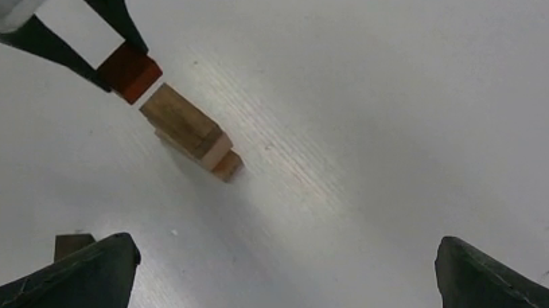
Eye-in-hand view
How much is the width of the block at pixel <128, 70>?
I'd put it at 2.9cm.

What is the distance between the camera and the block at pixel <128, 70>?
Maybe 32.0cm.

